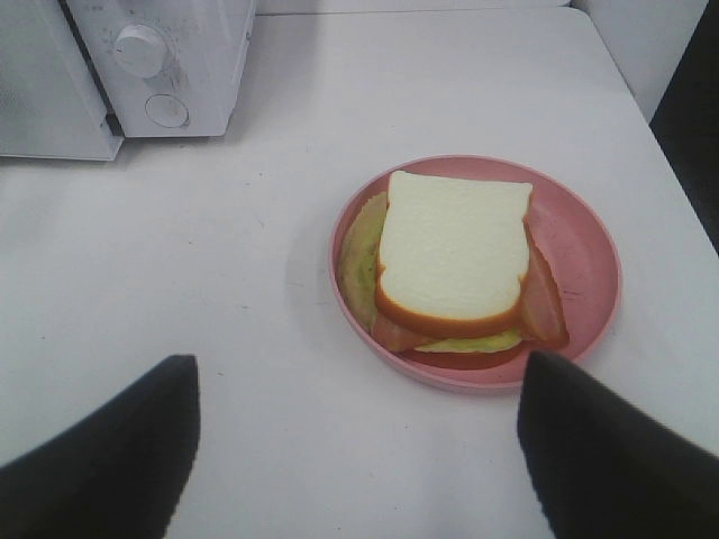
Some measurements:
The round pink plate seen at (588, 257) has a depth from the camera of 42.5 centimetres.
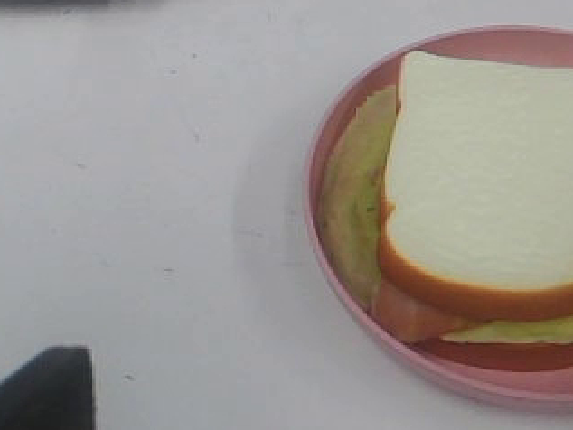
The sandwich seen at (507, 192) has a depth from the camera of 37.0 centimetres.
